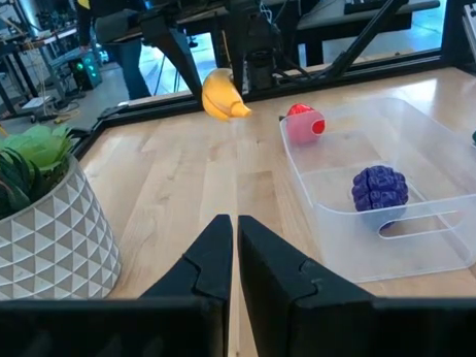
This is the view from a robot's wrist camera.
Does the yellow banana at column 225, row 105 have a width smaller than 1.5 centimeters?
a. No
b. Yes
a
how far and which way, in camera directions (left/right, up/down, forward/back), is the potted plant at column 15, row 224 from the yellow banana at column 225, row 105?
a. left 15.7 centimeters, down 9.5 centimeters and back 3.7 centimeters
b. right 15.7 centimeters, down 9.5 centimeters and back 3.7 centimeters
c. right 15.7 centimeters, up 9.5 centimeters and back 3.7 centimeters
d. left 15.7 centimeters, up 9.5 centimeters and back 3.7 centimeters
a
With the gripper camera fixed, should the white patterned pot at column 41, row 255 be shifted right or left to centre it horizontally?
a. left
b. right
b
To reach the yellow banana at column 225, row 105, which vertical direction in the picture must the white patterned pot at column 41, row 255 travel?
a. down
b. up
b
